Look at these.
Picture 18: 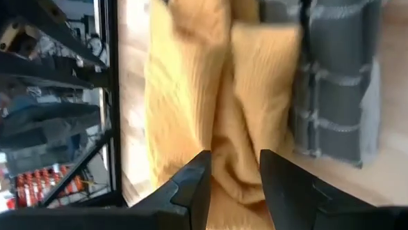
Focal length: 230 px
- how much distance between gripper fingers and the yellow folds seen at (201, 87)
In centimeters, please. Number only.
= 5.4
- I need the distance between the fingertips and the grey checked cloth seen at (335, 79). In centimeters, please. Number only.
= 7.0
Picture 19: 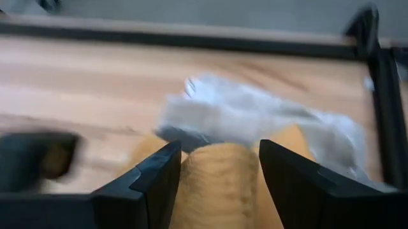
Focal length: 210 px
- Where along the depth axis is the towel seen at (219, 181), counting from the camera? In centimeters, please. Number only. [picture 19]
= 13.0
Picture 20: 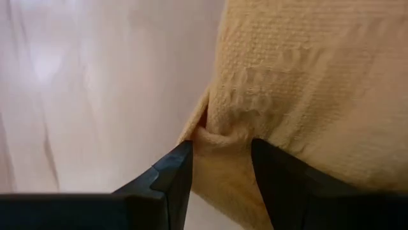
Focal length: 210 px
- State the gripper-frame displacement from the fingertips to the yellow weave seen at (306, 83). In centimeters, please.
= right by 3.5 / up by 3.7 / back by 0.5
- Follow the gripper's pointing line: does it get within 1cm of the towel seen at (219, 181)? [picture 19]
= Nope
